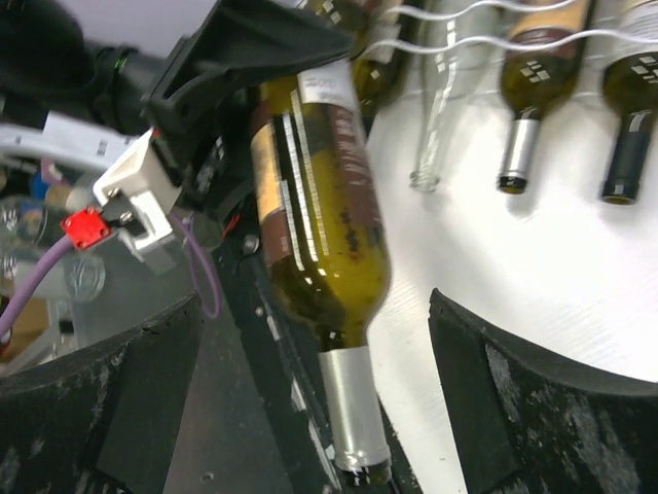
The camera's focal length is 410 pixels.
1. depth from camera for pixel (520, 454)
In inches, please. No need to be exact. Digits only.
3
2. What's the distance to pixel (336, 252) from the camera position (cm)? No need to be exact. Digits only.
21
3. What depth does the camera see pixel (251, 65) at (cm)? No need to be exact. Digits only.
22
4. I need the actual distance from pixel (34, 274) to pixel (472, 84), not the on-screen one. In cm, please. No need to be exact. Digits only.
43
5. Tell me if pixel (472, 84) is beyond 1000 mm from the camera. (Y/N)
N
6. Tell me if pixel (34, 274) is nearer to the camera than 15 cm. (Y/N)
N
